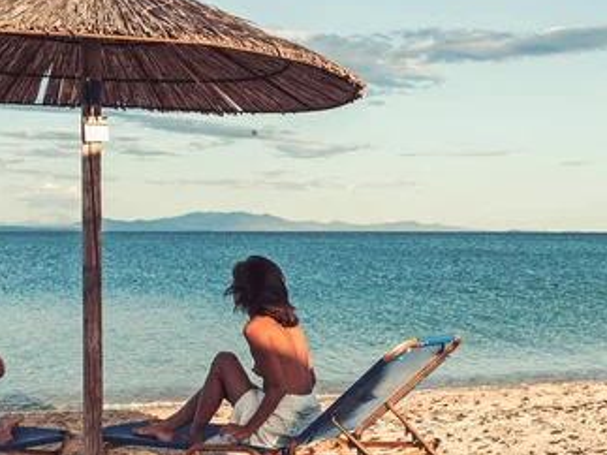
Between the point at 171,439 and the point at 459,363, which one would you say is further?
the point at 459,363

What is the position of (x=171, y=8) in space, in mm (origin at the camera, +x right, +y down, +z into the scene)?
(-521, -865, 3955)

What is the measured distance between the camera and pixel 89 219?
430cm

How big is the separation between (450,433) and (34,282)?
2923cm

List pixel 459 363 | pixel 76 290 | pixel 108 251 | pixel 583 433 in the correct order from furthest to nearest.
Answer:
pixel 108 251 > pixel 76 290 > pixel 459 363 > pixel 583 433

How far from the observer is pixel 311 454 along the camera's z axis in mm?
5011

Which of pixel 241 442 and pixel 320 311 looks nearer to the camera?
pixel 241 442

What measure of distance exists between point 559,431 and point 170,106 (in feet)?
12.0

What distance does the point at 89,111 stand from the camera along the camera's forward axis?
14.4 ft

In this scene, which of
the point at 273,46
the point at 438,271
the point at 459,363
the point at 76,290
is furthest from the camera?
the point at 438,271

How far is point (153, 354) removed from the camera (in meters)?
14.5

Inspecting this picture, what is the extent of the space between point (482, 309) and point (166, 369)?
14186 mm

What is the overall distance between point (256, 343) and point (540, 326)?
1663cm

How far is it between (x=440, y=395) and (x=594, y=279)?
31847 millimetres

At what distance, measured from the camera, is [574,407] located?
859 cm

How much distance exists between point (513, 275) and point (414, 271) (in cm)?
491

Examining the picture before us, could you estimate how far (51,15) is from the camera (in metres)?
3.62

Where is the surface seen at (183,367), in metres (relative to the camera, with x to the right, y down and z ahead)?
(-1.62, 1.89, 13.34)

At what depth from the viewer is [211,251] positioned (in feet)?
231

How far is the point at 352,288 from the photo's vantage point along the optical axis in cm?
3480

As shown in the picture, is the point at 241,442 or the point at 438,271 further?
the point at 438,271

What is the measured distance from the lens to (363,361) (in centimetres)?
1429

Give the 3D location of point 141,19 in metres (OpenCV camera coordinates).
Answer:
(-0.60, -0.77, 3.70)
